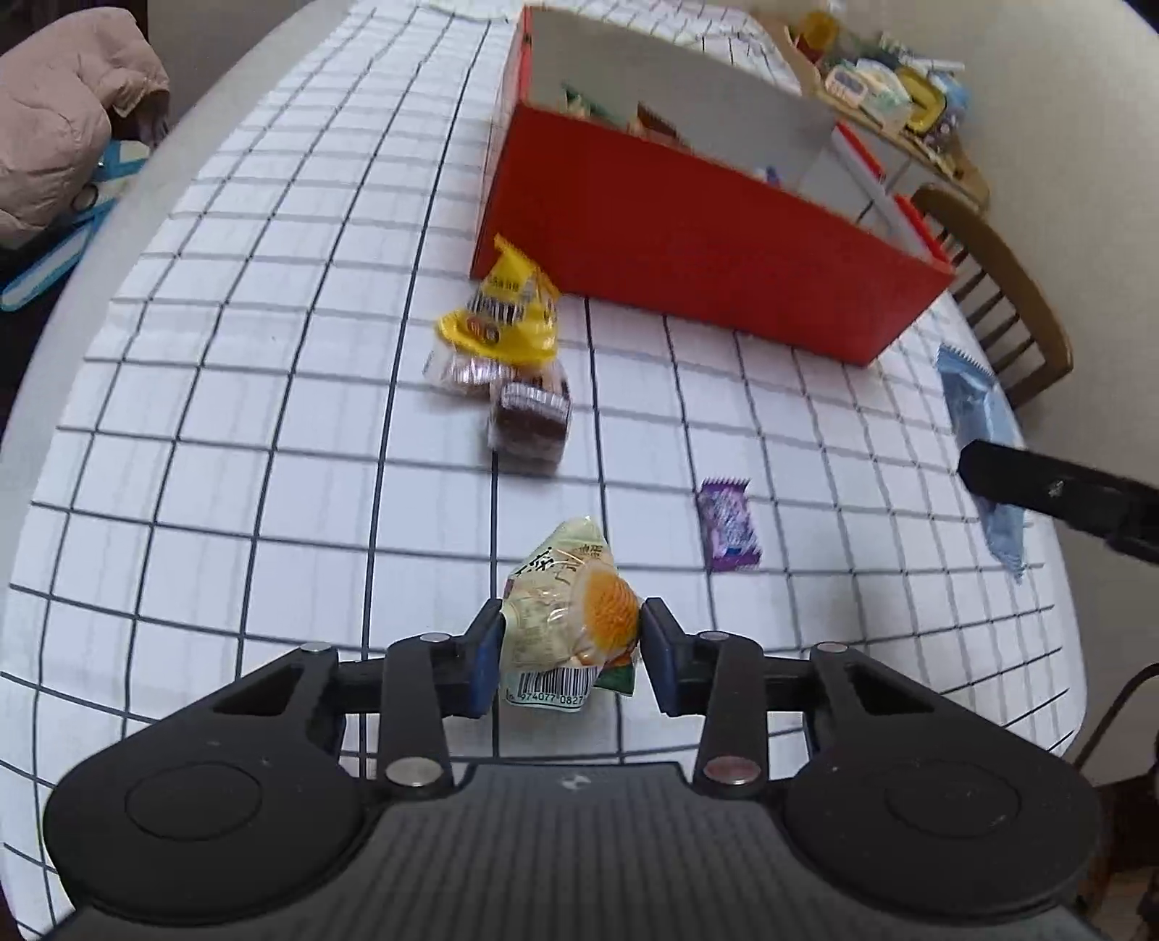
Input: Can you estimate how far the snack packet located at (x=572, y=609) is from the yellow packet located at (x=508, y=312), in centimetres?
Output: 14.2cm
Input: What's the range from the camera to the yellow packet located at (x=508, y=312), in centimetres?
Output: 22.7cm
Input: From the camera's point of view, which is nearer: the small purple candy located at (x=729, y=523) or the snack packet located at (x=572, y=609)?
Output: The snack packet
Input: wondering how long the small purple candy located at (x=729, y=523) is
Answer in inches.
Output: 1.7in
